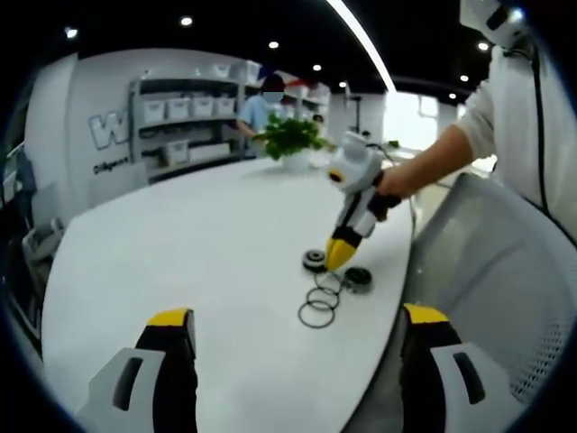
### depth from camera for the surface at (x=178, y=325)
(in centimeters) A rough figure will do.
7

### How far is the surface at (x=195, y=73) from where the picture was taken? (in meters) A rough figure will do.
1.52

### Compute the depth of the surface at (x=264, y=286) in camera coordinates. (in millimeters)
255

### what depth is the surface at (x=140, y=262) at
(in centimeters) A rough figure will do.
27

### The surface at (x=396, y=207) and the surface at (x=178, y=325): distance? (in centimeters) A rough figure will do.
60

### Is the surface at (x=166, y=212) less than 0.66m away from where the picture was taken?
Yes.

